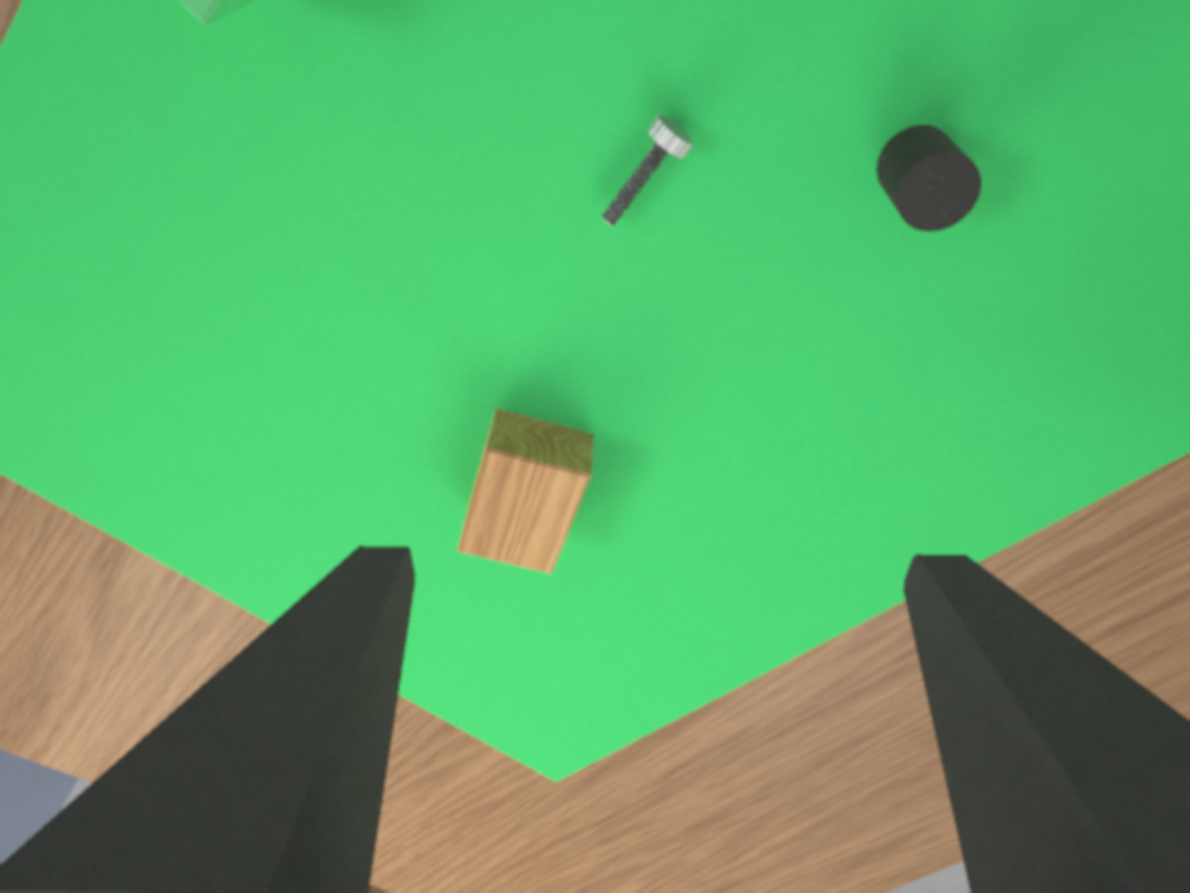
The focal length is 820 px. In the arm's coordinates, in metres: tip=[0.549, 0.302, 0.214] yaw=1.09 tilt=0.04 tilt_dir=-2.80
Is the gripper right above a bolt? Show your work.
Bolt: pixel (649, 164)
Going straight down, the gripper lands at: (645, 142)
Gap right in the picture ≈ 0.001 m
Gap up in the picture ≈ -0.004 m
Picture right, in the arm's axes = (cos(yaw), sin(yaw)) = (cos(1.09), sin(1.09)) = (0.462, 0.887)
Picture up, in the arm's axes = (-sin(yaw), cos(yaw)) = (-0.887, 0.462)
Move = gap right * picture right + gap up * picture up = 0.001 * (0.462, 0.887) + (-0.004) * (-0.887, 0.462) = (0.004, -0.001) m
New position = tip + move = (0.549, 0.302) + (0.004, -0.001) = (0.553, 0.301) m
Length of the move = sqrt(0.004^2 + (-0.001)^2) = 0.004 m
Lined up (within 0.02 m)? 0.004 < 0.02, so yes
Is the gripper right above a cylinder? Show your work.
Cylinder: pixel (928, 177)
Going straight down, the gripper lands at: (645, 142)
Gap right in the picture ≈ 0.084 m
Gap up in the picture ≈ 0.001 m
Picture right, in the arm's axes = (cos(yaw), sin(yaw)) = (cos(1.09), sin(1.09)) = (0.462, 0.887)
Picture up, in the arm's axes = (-sin(yaw), cos(yaw)) = (-0.887, 0.462)
Move = gap right * picture right + gap up * picture up = 0.084 * (0.462, 0.887) + 0.001 * (-0.887, 0.462) = (0.038, 0.075) m
New position = tip + move = (0.549, 0.302) + (0.038, 0.075) = (0.587, 0.377) m
Length of the move = sqrt(0.038^2 + 0.075^2) = 0.084 m
Lined up (within 0.02 m)? 0.084 >= 0.02, so no
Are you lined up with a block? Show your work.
Block: pixel (527, 492)
Going straight down, the gripper lands at: (645, 142)
Gap right in the picture ≈ -0.041 m
Gap up in the picture ≈ -0.130 m
Picture right, in the arm's axes = (cos(yaw), sin(yaw)) = (cos(1.09), sin(1.09)) = (0.462, 0.887)
Picture up, in the arm's axes = (-sin(yaw), cos(yaw)) = (-0.887, 0.462)
Move = gap right * picture right + gap up * picture up = -0.041 * (0.462, 0.887) + (-0.130) * (-0.887, 0.462) = (0.096, -0.096) m
New position = tip + move = (0.549, 0.302) + (0.096, -0.096) = (0.645, 0.206) m
Length of the move = sqrt(0.096^2 + (-0.096)^2) = 0.136 m
Lined up (within 0.02 m)? 0.136 >= 0.02, so no
